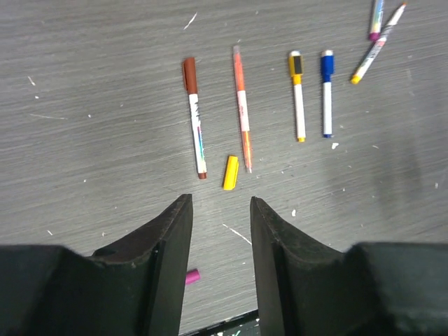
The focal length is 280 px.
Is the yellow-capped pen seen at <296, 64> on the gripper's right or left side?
Right

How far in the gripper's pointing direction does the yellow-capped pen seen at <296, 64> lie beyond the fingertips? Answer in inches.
9.2 in

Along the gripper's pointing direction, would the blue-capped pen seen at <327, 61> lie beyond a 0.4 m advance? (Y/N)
N

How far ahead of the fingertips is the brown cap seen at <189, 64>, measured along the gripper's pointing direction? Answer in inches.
8.2 in

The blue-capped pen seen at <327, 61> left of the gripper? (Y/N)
N

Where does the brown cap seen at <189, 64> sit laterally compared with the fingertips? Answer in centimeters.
Left: 3.8 cm

